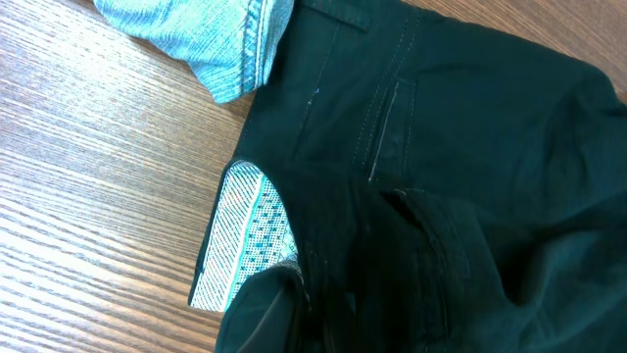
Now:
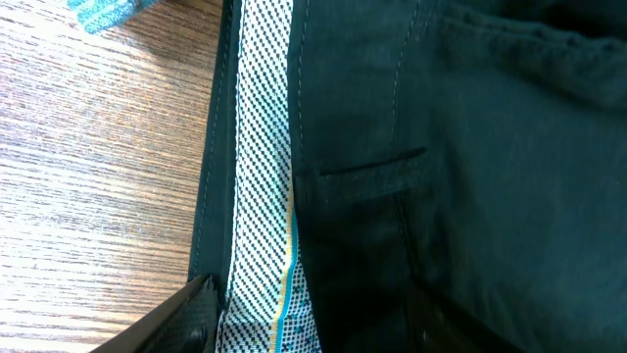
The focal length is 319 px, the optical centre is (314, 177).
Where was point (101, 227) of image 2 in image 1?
[184, 202]
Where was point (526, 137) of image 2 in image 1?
[441, 180]
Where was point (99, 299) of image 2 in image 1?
[173, 247]
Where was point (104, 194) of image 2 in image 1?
[190, 183]
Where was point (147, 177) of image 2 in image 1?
[215, 177]
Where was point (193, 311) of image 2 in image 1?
on the gripper
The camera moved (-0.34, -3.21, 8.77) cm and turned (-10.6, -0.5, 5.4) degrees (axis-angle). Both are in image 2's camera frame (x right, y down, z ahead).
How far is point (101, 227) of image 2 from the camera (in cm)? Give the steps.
In image 1: (184, 202)
Lens distortion: small
With the camera's turn undone = (184, 202) rotated by (10.6, 0.5, -5.4) degrees = (187, 155)
Parallax in x = 187 - 101 = 86 px
Pixels from centre = 187 - 314 = -127 px
Depth = (focal length · move right - pixels from centre · move ahead) / parallax = (319 · (-0.34) - (-127) · 8.77) / 86 = (-108.46 - (-1113.79)) / 86 = 1005.33 / 86 = 11.7 cm
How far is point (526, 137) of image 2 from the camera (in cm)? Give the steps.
In image 1: (441, 180)
Lens distortion: small
With the camera's turn undone = (441, 180) rotated by (10.6, 0.5, -5.4) degrees = (444, 108)
Parallax in x = 444 - 526 = -82 px
Pixels from centre = 444 - 314 = 130 px
Depth = (focal length · move right - pixels from centre · move ahead) / parallax = (319 · (-0.34) - 130 · 8.77) / (-82) = (-108.46 - 1140.1) / (-82) = -1248.56 / (-82) = 15.2 cm
